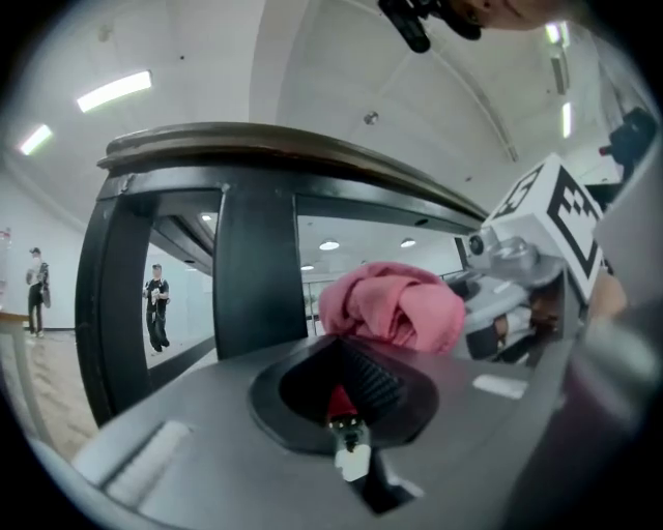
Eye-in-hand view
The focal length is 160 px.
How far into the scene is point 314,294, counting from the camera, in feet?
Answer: 24.2
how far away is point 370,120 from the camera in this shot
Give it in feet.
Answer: 5.0
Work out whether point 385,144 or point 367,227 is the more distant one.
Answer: point 367,227
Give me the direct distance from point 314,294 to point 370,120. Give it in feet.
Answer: 22.8
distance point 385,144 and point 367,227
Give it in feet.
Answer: 8.5
